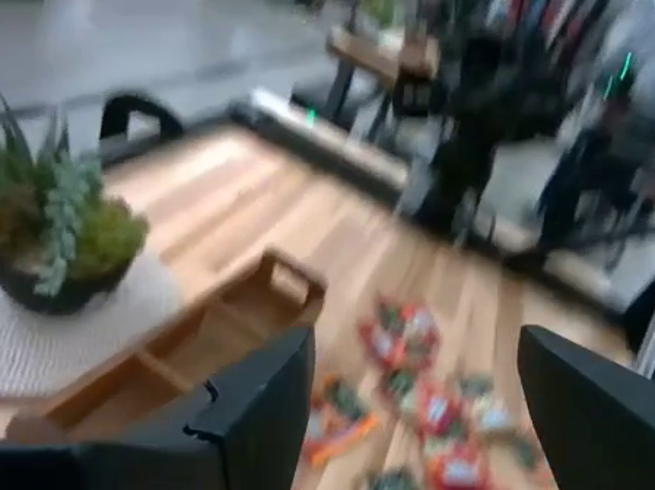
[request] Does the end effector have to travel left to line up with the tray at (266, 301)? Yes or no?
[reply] yes
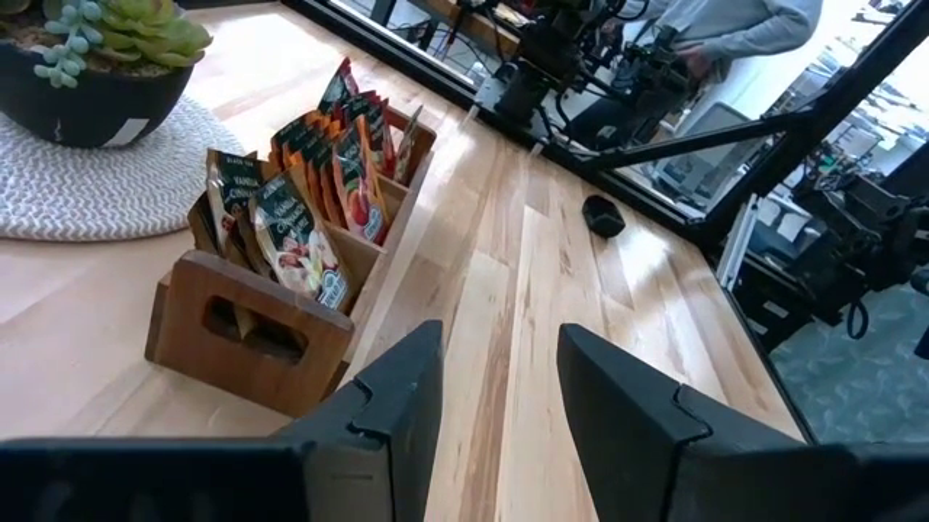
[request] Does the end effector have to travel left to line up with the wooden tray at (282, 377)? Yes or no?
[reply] yes
